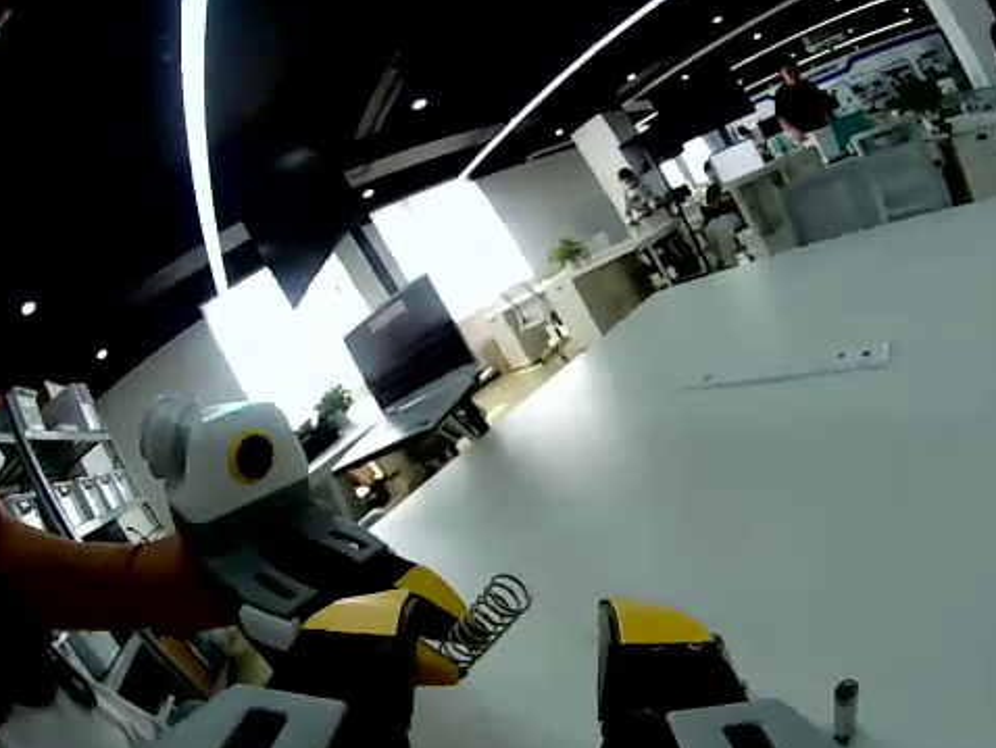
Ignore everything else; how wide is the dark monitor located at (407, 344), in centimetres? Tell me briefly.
The width of the dark monitor located at (407, 344) is 21.7cm.

